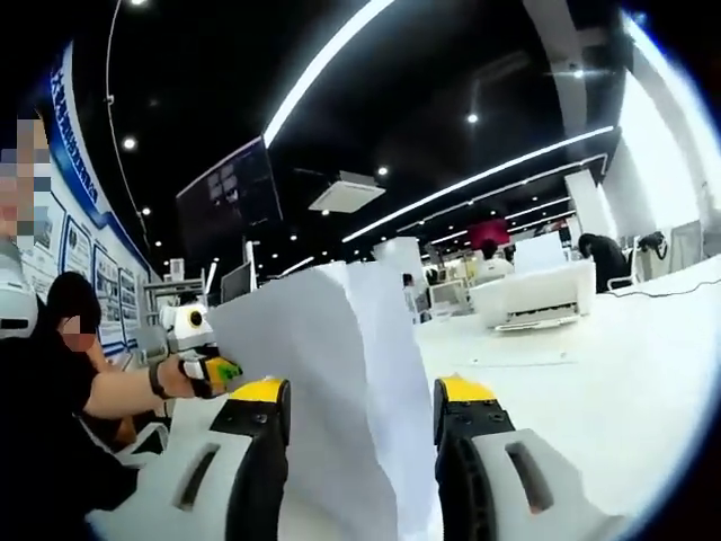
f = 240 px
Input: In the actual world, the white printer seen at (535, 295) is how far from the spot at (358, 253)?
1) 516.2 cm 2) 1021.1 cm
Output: 1)
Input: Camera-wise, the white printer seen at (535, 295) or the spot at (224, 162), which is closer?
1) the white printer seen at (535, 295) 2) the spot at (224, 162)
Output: 1)
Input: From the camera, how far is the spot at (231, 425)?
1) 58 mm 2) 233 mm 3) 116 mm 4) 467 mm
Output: 1)
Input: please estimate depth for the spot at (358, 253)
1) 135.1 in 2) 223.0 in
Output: 2)
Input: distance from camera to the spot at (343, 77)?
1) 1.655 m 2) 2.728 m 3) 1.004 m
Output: 1)
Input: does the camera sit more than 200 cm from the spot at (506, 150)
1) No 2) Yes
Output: 2)
